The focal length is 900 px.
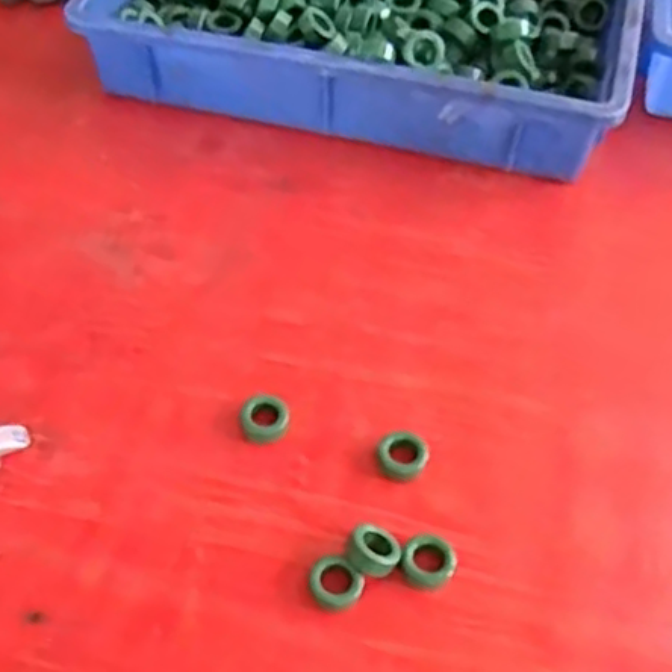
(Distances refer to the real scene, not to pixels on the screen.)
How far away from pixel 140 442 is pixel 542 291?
304 mm

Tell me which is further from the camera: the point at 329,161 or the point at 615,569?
the point at 329,161

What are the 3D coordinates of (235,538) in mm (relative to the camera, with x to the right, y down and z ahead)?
(-59, 120, 517)

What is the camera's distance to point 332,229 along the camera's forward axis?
2.261ft

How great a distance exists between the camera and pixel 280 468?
550mm

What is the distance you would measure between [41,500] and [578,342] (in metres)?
0.37

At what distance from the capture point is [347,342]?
0.62 meters

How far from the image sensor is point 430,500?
0.55 metres

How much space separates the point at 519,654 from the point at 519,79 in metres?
0.45

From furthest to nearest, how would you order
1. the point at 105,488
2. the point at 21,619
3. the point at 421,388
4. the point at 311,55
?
the point at 311,55
the point at 421,388
the point at 105,488
the point at 21,619

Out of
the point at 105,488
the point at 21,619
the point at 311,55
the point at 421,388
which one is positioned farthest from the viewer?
the point at 311,55

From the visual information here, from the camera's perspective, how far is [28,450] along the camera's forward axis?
553mm

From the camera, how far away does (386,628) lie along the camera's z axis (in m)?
0.49

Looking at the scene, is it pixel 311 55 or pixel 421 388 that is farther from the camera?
pixel 311 55

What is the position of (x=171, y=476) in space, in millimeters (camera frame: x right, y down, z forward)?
(-101, 86, 539)

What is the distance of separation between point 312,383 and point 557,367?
165 mm

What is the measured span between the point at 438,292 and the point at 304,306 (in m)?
0.10

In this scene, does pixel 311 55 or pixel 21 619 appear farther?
pixel 311 55

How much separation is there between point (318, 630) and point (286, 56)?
430 millimetres

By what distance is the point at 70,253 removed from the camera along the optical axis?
2.178ft

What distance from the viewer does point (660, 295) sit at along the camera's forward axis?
0.66 meters

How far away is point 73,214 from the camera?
0.69 meters

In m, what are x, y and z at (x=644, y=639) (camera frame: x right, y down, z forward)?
(0.169, 0.168, 0.494)
